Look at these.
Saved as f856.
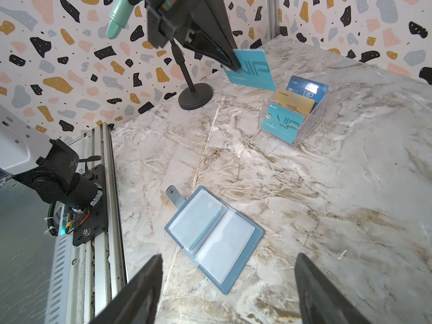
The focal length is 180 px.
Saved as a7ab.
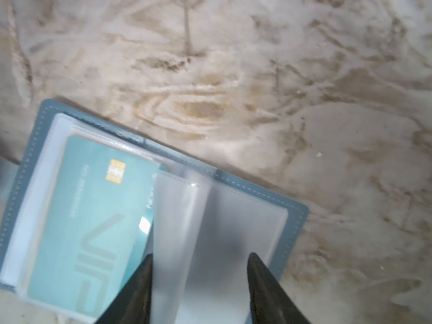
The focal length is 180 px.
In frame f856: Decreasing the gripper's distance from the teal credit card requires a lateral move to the right.
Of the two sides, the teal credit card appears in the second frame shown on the left.
